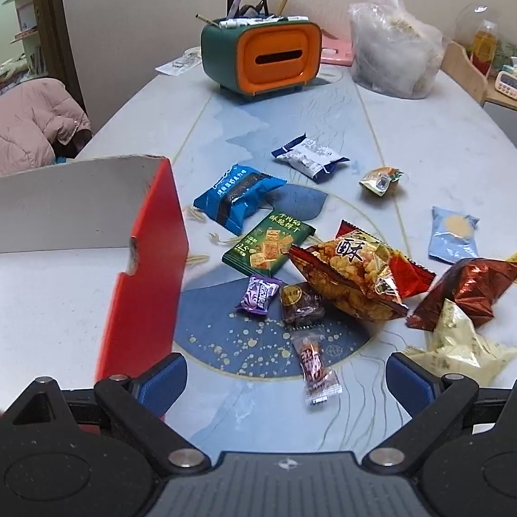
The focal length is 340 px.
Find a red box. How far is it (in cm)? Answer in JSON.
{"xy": [145, 282], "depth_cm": 21.3}
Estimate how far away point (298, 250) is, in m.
0.267
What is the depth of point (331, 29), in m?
0.842
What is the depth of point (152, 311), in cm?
22.6
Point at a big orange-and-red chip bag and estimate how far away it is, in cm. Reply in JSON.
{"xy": [355, 275], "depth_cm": 25.2}
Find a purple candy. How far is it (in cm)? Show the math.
Position in the image: (259, 294)
Edges: (246, 290), (271, 301)
Span in the image = √((271 - 246)² + (301 - 290)²) = 27 px
Real span ≈ 2.4 cm
Depth = focal length · real span / span in the image = 340 · 2.4 / 27 = 30.2 cm
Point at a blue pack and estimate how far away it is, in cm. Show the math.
Position in the image: (238, 195)
Edges: (213, 221), (259, 170)
Span in the image = √((259 - 213)² + (221 - 170)²) = 69 px
Real span ≈ 7.6 cm
Depth = focal length · real span / span in the image = 340 · 7.6 / 69 = 37.4 cm
